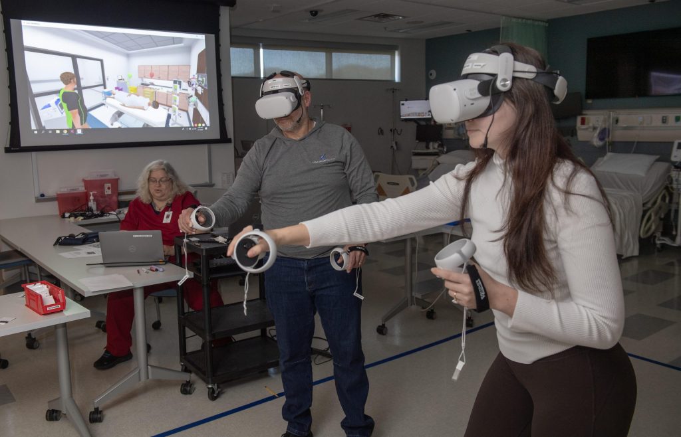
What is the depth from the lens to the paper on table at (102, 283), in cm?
292.2
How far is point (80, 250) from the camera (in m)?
3.640
